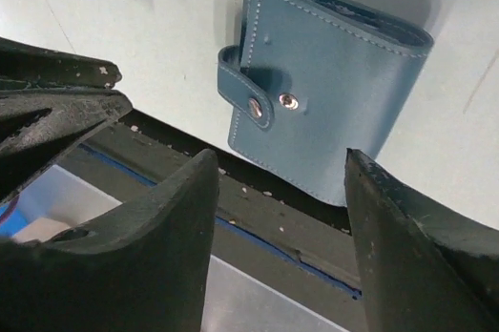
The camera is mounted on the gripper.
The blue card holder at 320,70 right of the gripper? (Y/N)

Y

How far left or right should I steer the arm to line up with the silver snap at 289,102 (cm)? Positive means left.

-0.3

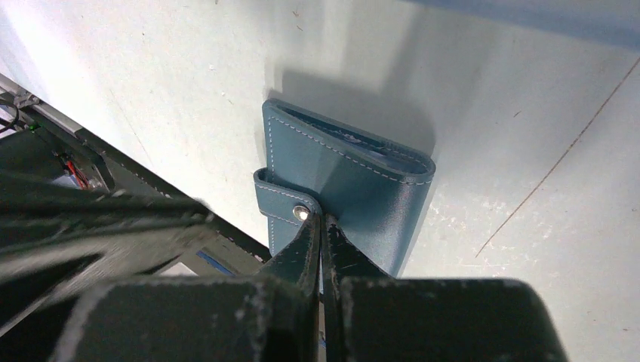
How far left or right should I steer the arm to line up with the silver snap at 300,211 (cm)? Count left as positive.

1.0

